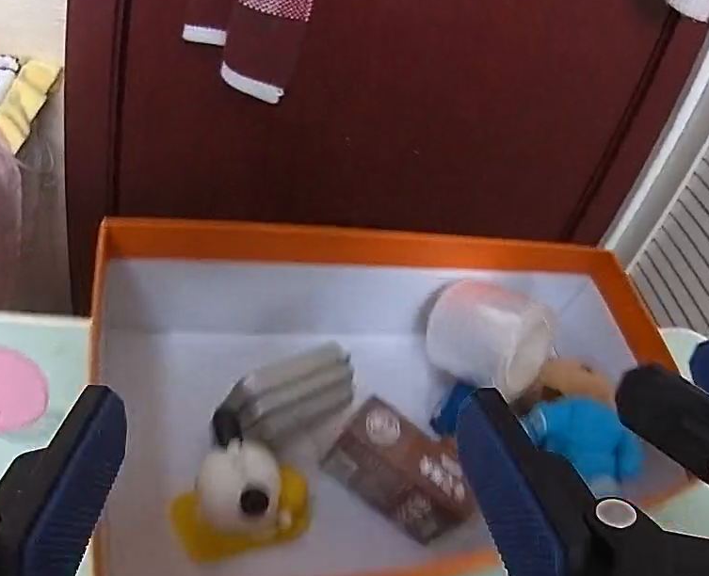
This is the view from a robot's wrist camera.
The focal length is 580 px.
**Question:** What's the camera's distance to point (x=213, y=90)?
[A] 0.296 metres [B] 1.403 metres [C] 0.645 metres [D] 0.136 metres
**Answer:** C

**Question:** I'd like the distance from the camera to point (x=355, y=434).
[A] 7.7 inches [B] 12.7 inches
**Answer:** A

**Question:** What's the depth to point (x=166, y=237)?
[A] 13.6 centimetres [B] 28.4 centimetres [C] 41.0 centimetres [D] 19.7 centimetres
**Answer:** D

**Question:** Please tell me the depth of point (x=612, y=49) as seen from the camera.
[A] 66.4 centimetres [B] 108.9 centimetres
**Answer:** A

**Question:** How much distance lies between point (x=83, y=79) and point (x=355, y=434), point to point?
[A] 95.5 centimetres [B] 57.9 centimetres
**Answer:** B

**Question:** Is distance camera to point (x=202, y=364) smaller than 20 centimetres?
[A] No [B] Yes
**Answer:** A

